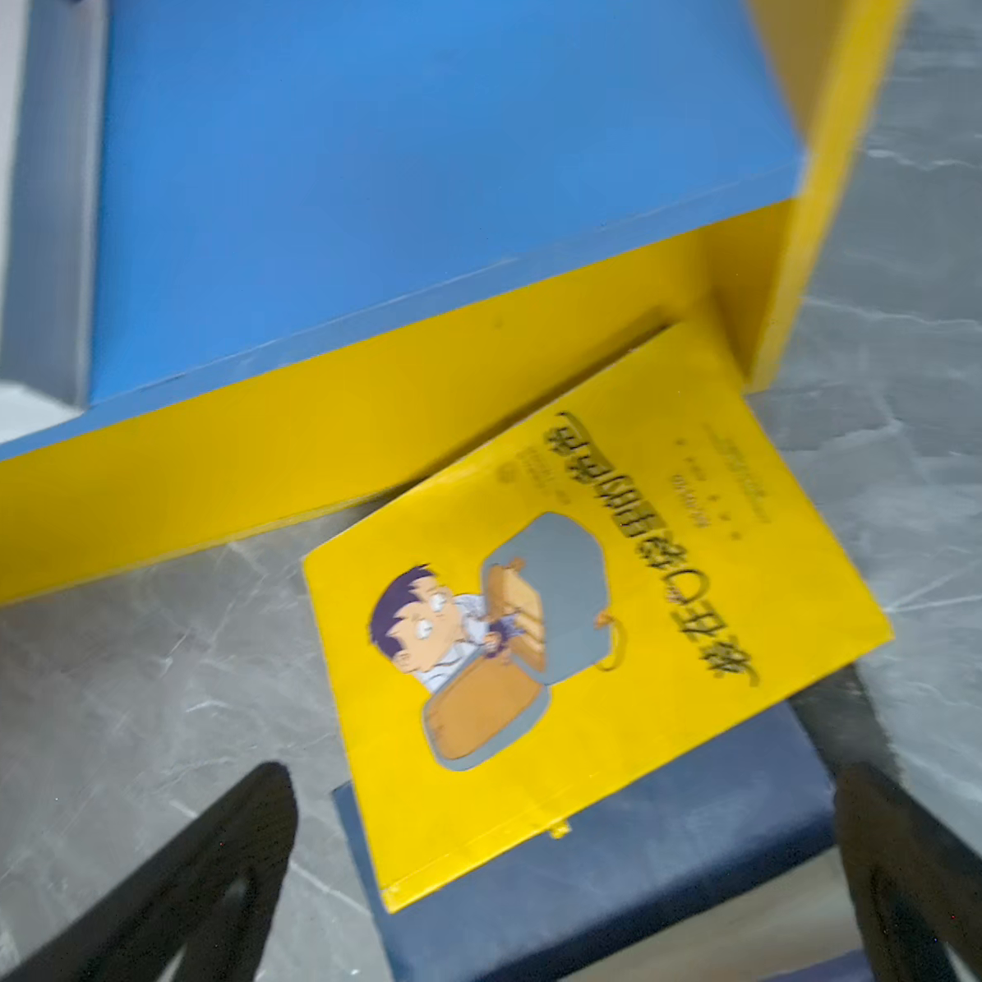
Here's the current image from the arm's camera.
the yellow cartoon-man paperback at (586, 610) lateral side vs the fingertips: right
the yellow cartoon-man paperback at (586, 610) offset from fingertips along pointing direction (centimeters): 11.6
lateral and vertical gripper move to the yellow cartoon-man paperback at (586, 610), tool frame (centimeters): 1.2 to the right, 6.0 down
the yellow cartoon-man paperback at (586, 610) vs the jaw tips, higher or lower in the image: higher
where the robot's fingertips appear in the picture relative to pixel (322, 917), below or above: above
